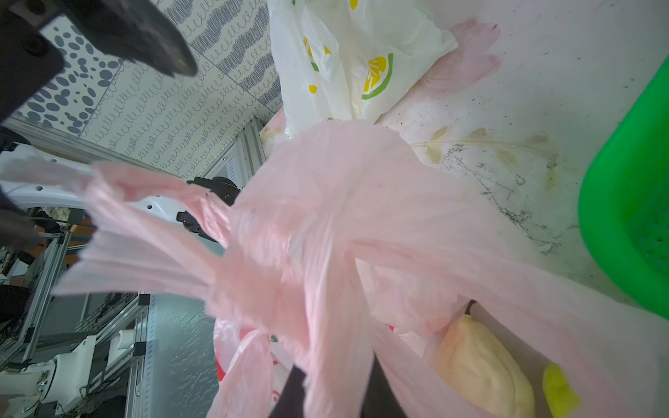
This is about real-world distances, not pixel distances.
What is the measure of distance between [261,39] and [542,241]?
57.3cm

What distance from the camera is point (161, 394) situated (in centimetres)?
50.5

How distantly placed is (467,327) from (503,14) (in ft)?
1.202

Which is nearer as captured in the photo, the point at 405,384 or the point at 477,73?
the point at 405,384

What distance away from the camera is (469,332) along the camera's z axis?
200 millimetres

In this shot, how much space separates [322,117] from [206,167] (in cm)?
48.9

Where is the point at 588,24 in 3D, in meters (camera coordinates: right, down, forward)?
(0.277, -0.180, 0.250)

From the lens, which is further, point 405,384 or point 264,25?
point 264,25

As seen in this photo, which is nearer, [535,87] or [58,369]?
[535,87]

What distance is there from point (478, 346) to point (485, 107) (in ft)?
0.820

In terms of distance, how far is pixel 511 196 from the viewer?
248 millimetres

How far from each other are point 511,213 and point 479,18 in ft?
0.867

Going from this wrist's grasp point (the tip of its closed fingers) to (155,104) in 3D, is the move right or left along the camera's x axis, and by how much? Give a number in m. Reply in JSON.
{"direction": "left", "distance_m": 0.394}

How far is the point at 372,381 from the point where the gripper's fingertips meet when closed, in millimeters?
32

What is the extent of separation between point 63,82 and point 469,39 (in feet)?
2.336

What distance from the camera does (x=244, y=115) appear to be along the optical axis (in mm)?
608

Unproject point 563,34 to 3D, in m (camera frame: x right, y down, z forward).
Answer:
(0.261, -0.178, 0.262)

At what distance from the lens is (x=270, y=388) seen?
100 mm

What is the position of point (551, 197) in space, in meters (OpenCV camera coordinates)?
(0.216, -0.006, 0.229)

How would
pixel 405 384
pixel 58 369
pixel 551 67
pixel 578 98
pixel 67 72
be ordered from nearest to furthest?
pixel 405 384 → pixel 578 98 → pixel 551 67 → pixel 67 72 → pixel 58 369

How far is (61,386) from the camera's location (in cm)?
68.1

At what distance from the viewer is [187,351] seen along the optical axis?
49.7cm

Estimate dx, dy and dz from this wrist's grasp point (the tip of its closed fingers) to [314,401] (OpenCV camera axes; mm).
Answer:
(-5, -5, -37)

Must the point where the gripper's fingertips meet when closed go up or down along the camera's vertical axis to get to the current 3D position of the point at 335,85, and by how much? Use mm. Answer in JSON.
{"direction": "up", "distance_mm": 201}

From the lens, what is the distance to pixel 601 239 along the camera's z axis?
5.47 inches

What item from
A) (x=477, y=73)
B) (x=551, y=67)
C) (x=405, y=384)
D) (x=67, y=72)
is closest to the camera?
(x=405, y=384)

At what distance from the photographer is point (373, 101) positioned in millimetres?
333
